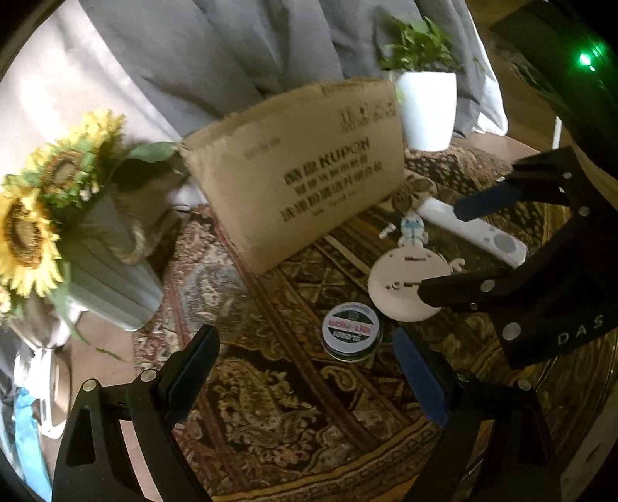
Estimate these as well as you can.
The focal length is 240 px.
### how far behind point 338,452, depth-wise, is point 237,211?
7 centimeters

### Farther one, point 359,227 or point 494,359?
point 359,227

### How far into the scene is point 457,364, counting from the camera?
14 centimeters

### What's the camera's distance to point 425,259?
18 centimeters

